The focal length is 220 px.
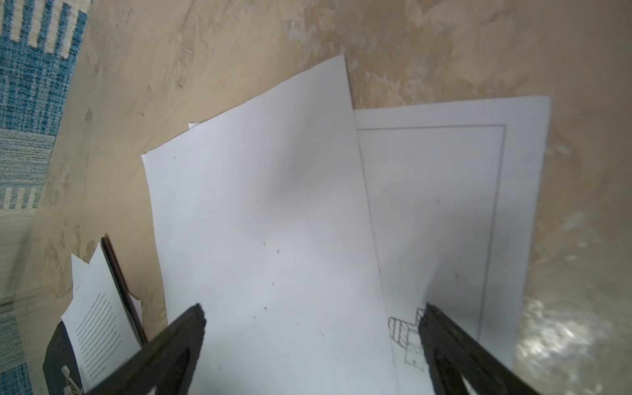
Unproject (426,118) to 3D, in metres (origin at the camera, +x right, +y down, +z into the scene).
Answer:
(0.051, -0.032, 0.100)

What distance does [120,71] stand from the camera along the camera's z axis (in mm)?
230

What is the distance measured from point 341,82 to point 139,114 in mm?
212

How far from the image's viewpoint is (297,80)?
130 mm

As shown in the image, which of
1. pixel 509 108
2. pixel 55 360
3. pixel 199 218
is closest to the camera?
pixel 509 108

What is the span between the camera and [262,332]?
157mm

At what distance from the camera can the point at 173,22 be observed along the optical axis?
183 millimetres

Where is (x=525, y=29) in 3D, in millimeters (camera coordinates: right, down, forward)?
(79, -58, 82)

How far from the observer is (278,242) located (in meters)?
0.145

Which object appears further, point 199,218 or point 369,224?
point 199,218

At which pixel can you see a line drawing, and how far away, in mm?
(444, 205), 99 mm

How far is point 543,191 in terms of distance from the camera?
0.272ft

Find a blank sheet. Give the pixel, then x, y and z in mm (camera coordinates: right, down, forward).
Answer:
[260,205], at (-36, 7, 150)

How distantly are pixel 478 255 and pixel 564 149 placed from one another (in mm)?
46

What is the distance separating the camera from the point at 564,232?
3.19 inches

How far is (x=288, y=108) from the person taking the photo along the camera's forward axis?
0.135m

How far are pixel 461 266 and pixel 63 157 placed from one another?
50.4cm

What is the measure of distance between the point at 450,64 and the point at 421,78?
0.038 ft

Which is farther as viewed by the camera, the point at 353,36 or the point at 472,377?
the point at 353,36
